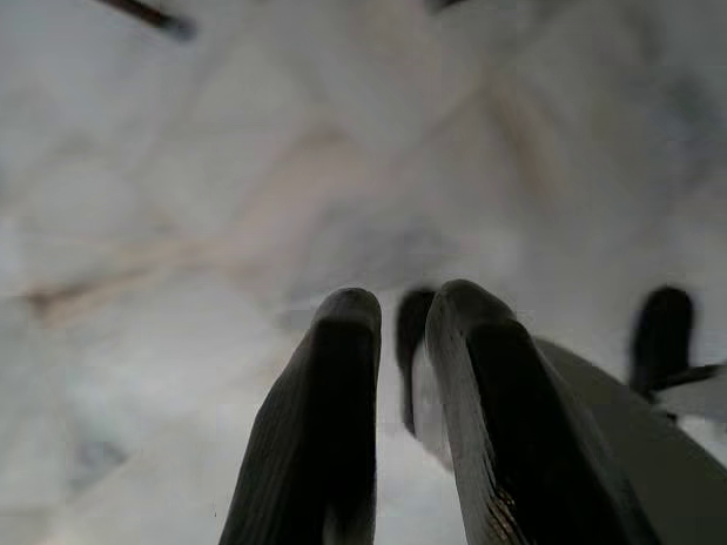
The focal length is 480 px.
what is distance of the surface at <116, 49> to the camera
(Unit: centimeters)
80 cm
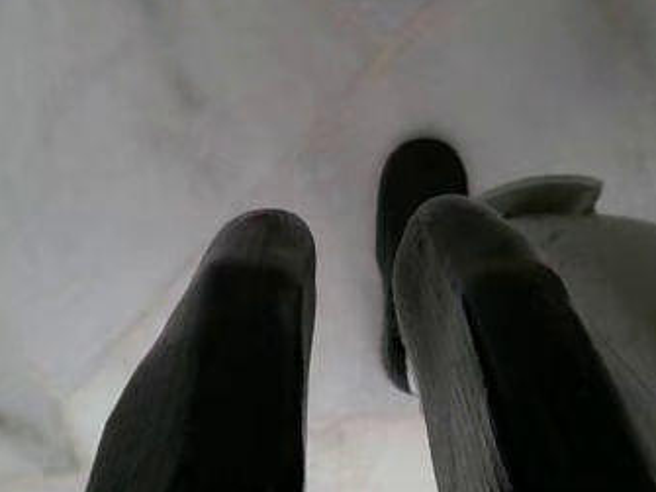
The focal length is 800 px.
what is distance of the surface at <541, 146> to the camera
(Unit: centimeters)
64 cm
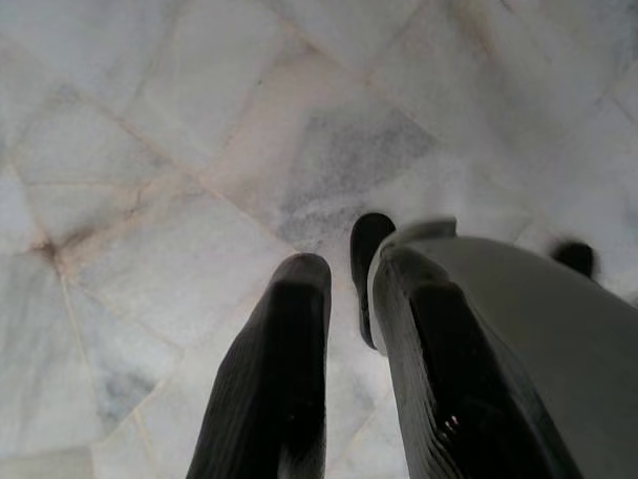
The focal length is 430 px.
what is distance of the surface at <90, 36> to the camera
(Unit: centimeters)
62 cm
